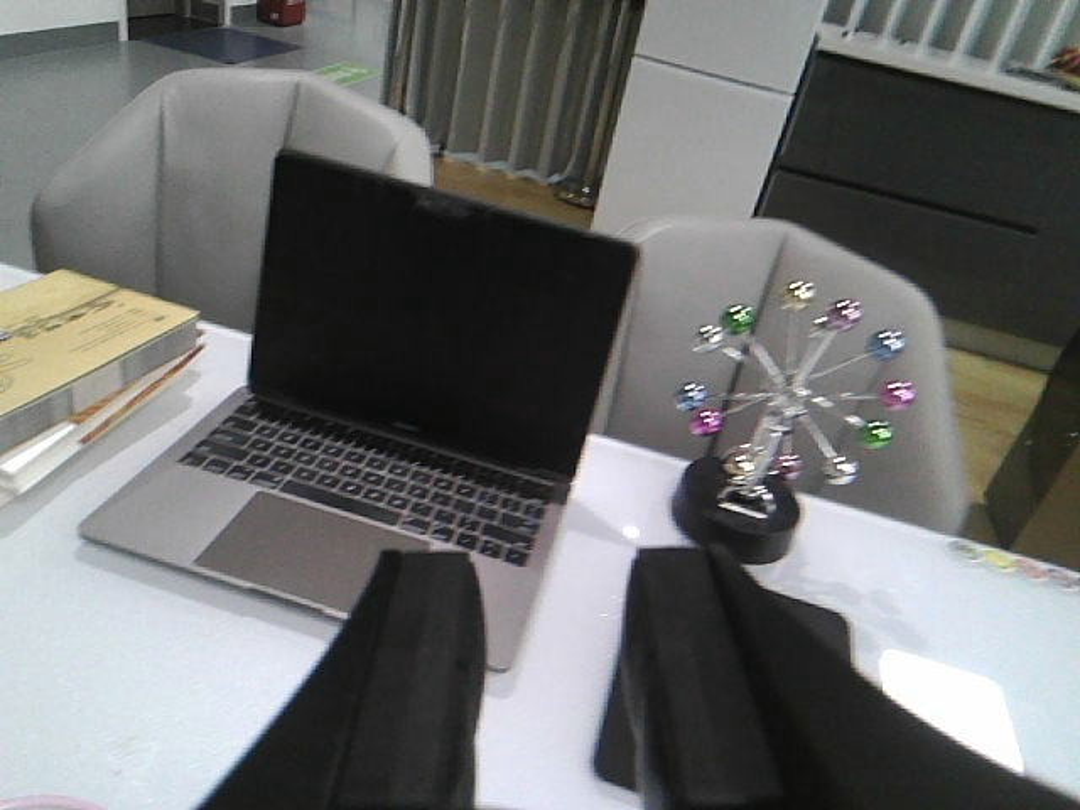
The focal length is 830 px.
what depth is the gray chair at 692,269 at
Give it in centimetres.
About 91.4 centimetres.

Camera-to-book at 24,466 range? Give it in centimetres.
About 55.7 centimetres.

